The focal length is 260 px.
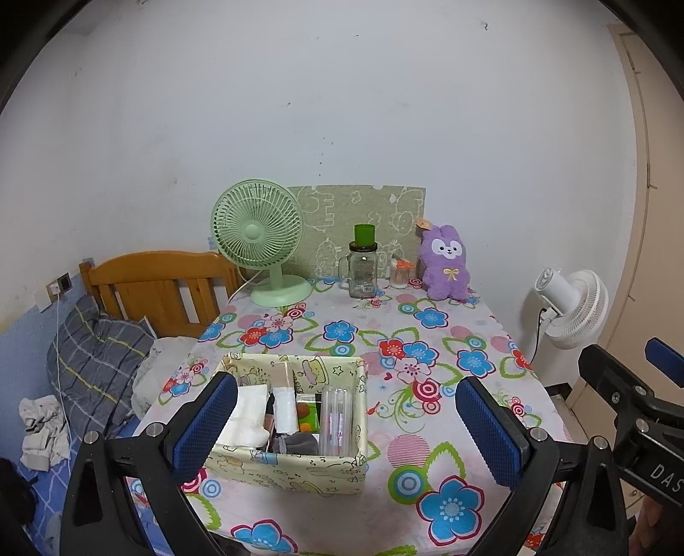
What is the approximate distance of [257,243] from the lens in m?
0.544

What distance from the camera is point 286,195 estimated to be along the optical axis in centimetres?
51.8

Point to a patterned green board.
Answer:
(355, 217)

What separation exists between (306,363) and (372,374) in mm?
151

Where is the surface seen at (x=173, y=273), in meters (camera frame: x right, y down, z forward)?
(-0.612, -0.092, 0.798)

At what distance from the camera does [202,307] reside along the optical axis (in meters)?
0.863

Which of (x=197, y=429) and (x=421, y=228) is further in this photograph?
(x=421, y=228)

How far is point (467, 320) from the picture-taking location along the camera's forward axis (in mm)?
585

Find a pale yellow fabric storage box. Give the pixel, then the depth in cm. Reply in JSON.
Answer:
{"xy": [295, 421], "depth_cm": 30.4}

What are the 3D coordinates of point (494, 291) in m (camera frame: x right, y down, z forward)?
(0.528, -0.025, 0.822)

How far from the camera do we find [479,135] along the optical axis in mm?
596

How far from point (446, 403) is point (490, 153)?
71.2cm

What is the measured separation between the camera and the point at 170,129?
592mm

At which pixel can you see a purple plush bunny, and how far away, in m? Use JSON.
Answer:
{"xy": [444, 267], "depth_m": 0.660}

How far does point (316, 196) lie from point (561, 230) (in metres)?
0.880

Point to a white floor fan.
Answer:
[571,305]

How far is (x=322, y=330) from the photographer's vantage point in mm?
567

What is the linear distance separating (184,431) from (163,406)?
1.353 feet

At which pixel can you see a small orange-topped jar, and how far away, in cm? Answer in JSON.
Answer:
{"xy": [401, 275], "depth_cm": 72.8}

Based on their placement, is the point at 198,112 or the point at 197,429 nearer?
the point at 197,429

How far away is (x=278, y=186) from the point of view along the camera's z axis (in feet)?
1.663

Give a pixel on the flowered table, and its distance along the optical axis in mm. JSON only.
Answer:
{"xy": [428, 342], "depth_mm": 517}

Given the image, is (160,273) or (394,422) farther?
(160,273)
